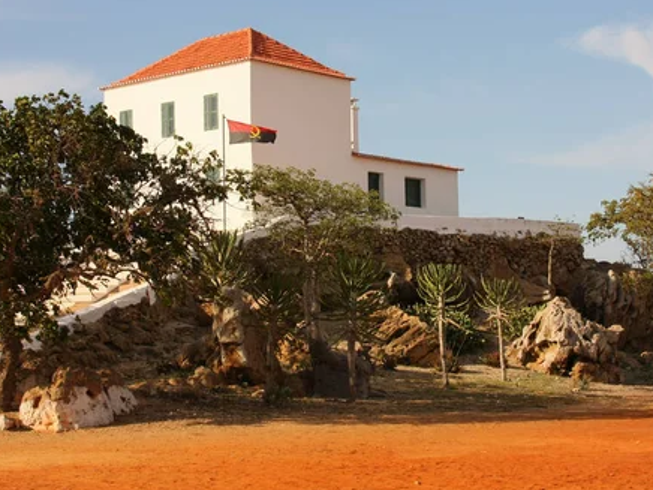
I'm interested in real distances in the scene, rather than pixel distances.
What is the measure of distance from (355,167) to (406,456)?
23.5m

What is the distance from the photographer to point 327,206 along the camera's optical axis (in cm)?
2570

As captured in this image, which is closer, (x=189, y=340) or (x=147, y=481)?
(x=147, y=481)

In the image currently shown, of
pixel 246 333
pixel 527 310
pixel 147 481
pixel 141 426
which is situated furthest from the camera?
pixel 527 310

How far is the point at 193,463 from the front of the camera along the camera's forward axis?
45.2 ft

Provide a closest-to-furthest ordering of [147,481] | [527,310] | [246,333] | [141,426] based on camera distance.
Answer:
[147,481], [141,426], [246,333], [527,310]

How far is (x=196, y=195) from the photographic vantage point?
19.5 meters

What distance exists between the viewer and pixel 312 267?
2483 cm

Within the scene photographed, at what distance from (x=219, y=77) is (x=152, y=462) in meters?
23.1

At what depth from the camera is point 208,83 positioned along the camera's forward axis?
35519 millimetres

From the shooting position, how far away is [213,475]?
42.3ft

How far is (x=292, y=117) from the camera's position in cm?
3567

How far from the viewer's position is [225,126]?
34.6 metres

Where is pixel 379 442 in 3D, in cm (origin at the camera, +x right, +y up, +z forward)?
(82, -303, 1585)

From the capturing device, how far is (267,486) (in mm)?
12250

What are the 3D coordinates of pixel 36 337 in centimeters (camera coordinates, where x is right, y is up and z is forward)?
(-576, -184, 2047)

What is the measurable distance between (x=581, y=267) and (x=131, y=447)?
24.8 metres

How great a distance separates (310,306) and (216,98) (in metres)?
12.4

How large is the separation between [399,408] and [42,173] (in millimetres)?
8206

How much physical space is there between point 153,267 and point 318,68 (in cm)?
2019

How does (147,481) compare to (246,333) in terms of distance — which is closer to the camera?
(147,481)

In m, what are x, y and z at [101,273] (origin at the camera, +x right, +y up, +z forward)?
(-4.03, -0.51, 18.42)

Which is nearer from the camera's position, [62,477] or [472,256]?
[62,477]
